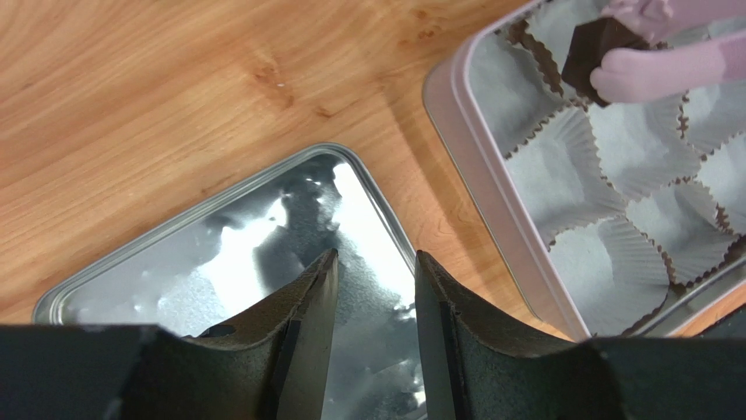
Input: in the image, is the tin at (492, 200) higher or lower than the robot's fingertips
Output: Higher
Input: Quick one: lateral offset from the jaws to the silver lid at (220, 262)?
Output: Left: 86 mm
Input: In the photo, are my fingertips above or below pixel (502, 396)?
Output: Above
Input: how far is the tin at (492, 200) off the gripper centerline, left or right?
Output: Right: 60 mm
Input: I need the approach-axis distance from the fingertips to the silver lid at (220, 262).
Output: 29 mm
